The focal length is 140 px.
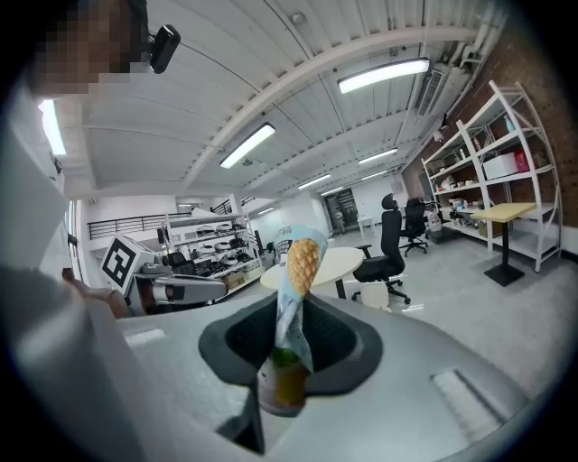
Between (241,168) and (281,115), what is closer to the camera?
(281,115)

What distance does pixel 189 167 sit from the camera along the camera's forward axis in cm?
211.4

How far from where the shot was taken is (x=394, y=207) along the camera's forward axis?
1.158 meters

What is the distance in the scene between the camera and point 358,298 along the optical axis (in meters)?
1.476

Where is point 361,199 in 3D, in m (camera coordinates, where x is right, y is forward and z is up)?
(2.743, 5.153, 1.146)

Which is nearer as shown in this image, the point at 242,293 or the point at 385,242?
the point at 385,242

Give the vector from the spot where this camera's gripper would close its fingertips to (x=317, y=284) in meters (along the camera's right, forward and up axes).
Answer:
(0.140, 0.631, -0.271)

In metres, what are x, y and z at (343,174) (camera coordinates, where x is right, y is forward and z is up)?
(1.902, 4.879, 2.057)

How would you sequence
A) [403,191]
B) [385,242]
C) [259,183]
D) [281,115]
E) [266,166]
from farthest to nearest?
[403,191]
[259,183]
[266,166]
[281,115]
[385,242]

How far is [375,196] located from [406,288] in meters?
4.571

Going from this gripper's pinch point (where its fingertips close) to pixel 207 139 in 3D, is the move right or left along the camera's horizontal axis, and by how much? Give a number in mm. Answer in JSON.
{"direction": "left", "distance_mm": 1321}

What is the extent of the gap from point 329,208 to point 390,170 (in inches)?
115.46

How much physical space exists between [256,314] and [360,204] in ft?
19.338

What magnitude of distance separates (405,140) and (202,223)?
19.524 feet

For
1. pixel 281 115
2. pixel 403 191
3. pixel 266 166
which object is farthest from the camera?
pixel 403 191

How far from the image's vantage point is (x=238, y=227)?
3.074m

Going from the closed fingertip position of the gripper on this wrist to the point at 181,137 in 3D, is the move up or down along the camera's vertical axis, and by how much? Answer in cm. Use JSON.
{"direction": "up", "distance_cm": 133.4}

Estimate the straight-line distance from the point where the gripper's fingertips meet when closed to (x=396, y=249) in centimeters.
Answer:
140.7

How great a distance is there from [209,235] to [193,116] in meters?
2.009

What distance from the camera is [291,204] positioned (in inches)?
209.37

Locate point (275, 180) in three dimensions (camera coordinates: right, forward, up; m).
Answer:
(-0.587, 4.032, 1.478)

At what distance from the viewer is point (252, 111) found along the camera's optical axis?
128.3 cm

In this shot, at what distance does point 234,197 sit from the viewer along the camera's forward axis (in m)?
3.571

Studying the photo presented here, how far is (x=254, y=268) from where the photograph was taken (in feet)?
10.340

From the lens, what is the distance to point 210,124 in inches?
56.29

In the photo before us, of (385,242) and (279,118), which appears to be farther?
(279,118)

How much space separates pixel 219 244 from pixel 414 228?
397.1cm
